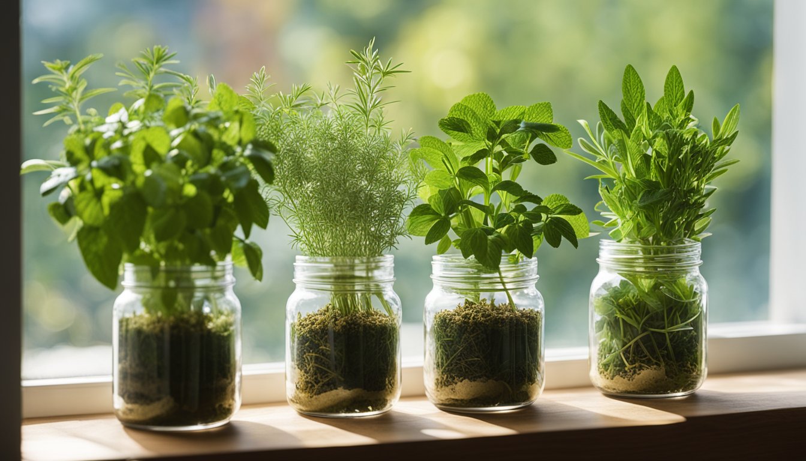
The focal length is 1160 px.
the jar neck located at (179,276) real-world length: 0.09 metres
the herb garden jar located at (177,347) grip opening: 0.10 metres
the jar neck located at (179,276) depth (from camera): 0.91 metres
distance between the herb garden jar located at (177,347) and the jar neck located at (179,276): 0.06 metres
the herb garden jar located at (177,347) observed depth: 0.90 metres
